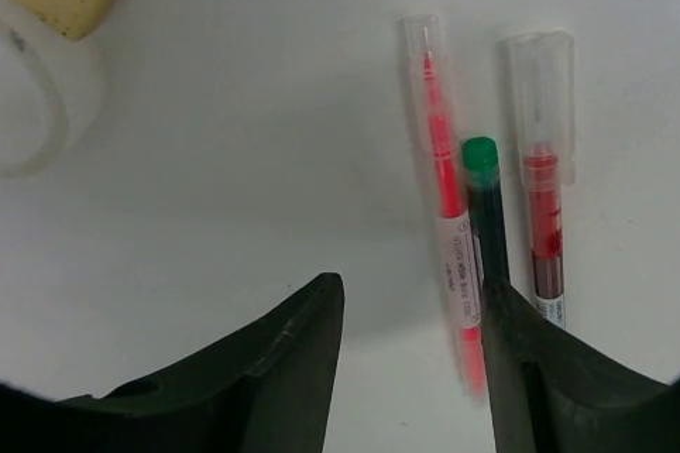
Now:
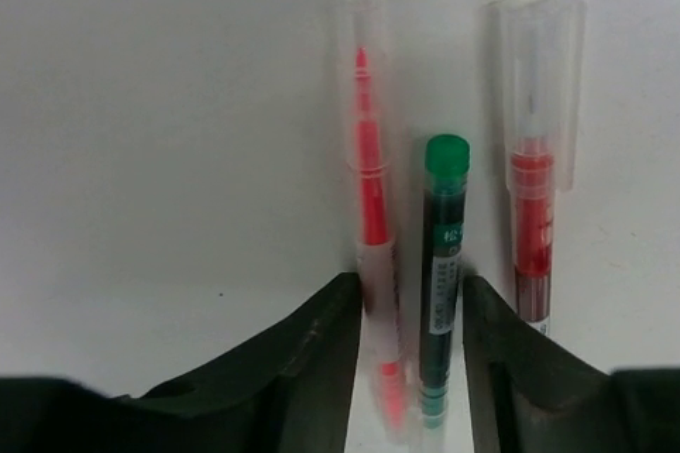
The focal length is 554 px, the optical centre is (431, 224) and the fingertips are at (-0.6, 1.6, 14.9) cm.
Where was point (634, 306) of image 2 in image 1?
[636, 284]
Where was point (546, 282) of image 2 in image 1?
[559, 263]
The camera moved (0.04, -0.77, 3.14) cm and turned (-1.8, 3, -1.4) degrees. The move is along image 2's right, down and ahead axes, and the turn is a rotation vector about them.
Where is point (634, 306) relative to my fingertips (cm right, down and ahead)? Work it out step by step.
Match in image 1: (636, 284)
Lens distortion: small
Corrected for the turn = (636, 284) rotated by (1.8, -3, 1.4) degrees = (602, 270)
Shift in y = 270 - 306 = -36 px
Pixels from centre = 270 - 224 = 46 px
Depth = (focal length * move down - pixels from centre * move ahead) / shift = (554 * (-0.77) - 46 * 3.14) / (-36) = (-426.58 - 144.44) / (-36) = -571.02 / (-36) = 15.9 cm
Right of the camera = (x - centre x) * depth / focal length = (634 - 431) * 15.9 / 554 = 5.8 cm
Down from the camera = (y - centre y) * depth / focal length = (306 - 224) * 15.9 / 554 = 2.4 cm
From the fingertips = (right, down, depth) - fingertips = (5.8, 2.4, 15.9) - (-0.6, 1.6, 14.9) = (6.4, 0.8, 1.0) cm
Would closing now pinch that exact spot? no
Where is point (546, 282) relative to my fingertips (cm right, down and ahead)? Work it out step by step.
Match in image 1: (559, 263)
Lens distortion: small
Corrected for the turn = (559, 263) rotated by (1.8, -3, 1.4) degrees = (528, 248)
Shift in y = 248 - 282 = -34 px
Pixels from centre = 248 - 224 = 24 px
Depth = (focal length * move down - pixels from centre * move ahead) / shift = (554 * (-0.77) - 24 * 3.14) / (-34) = (-426.58 - 75.36) / (-34) = -501.94 / (-34) = 14.8 cm
Right of the camera = (x - centre x) * depth / focal length = (546 - 431) * 14.8 / 554 = 3.1 cm
Down from the camera = (y - centre y) * depth / focal length = (282 - 224) * 14.8 / 554 = 1.5 cm
From the fingertips = (right, down, depth) - fingertips = (3.1, 1.5, 14.8) - (-0.6, 1.6, 14.9) = (3.7, -0.1, -0.1) cm
Would closing now pinch that exact spot? maybe
